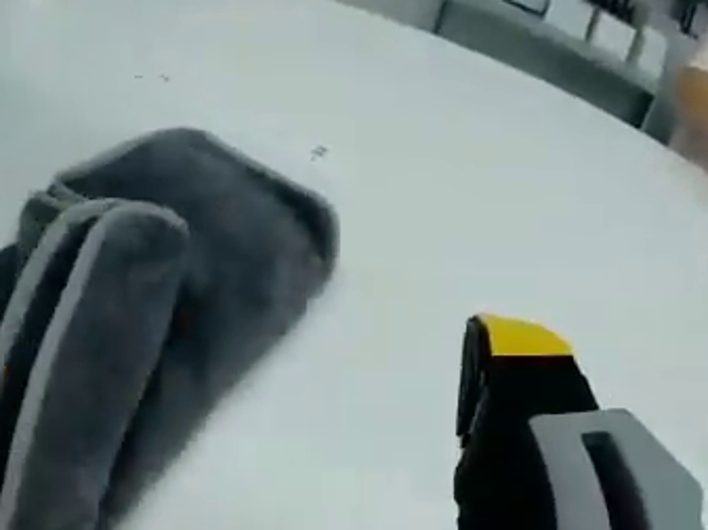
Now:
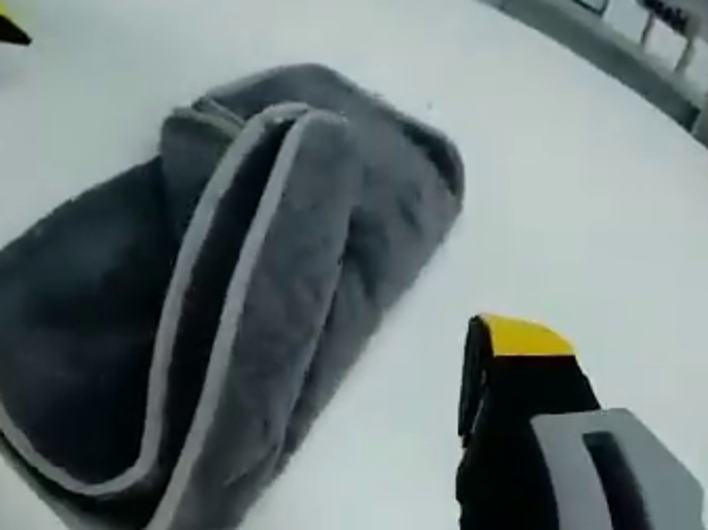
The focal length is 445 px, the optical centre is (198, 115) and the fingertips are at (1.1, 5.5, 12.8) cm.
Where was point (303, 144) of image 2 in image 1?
[107, 241]
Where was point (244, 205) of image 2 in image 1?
[50, 300]
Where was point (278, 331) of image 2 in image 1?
[80, 412]
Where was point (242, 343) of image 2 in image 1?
[44, 423]
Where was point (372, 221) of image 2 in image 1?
[211, 299]
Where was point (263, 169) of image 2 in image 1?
[67, 266]
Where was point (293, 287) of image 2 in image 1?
[96, 373]
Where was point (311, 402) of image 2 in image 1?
[137, 472]
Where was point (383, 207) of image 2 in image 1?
[225, 282]
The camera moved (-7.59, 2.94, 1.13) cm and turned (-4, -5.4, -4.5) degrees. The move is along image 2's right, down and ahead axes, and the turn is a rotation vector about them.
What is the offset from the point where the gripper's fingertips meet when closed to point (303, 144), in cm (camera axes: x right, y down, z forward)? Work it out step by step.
In image 1: (107, 241)
Lens distortion: small
With the camera's turn undone = (107, 241) rotated by (4, 5.4, 4.5) degrees = (143, 201)
Parallax in x = 143 − 303 = -160 px
Pixels from centre = 143 − 198 = -55 px
Depth = (focal length × move right − pixels from centre × move ahead) ÷ parallax = (445 × (-7.59) − (-55) × 1.13) ÷ (-160) = (-3377.55 − (-62.15)) ÷ (-160) = -3315.4 ÷ (-160) = 20.7 cm
Right of the camera = (x − centre x) × depth ÷ focal length = (303 − 198) × 20.7 ÷ 445 = 4.9 cm
Down from the camera = (y − centre y) × depth ÷ focal length = (144 − 115) × 20.7 ÷ 445 = 1.3 cm
From the fingertips = (right, down, depth) − fingertips = (4.9, 1.3, 20.7) − (1.1, 5.5, 12.8) = (3.8, -4.2, 7.9) cm
Between the fingers? no
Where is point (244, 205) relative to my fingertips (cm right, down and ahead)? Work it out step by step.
In image 1: (50, 300)
Lens distortion: too large to triangulate
Depth ≈ 18.7 cm
Right of the camera = (x − centre x) × depth ÷ focal length = (244 − 198) × 18.7 ÷ 445 = 1.9 cm
Down from the camera = (y − centre y) × depth ÷ focal length = (205 − 115) × 18.7 ÷ 445 = 3.8 cm
From the fingertips = (right, down, depth) − fingertips = (1.9, 3.8, 18.7) − (1.1, 5.5, 12.8) = (0.8, -1.7, 5.9) cm
Between the fingers? no
